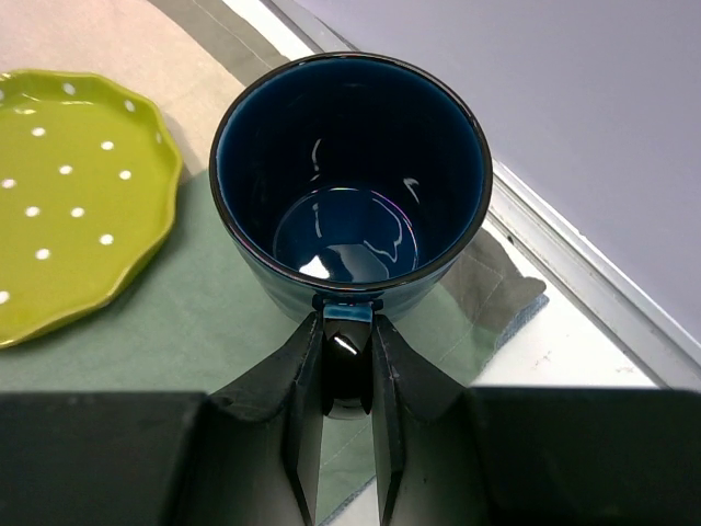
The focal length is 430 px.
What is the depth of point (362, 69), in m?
0.15
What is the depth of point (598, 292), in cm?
27.8
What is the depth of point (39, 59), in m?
0.32
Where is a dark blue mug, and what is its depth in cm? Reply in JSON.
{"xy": [351, 175], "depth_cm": 18.9}
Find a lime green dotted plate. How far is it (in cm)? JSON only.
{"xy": [66, 192], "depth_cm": 26.5}
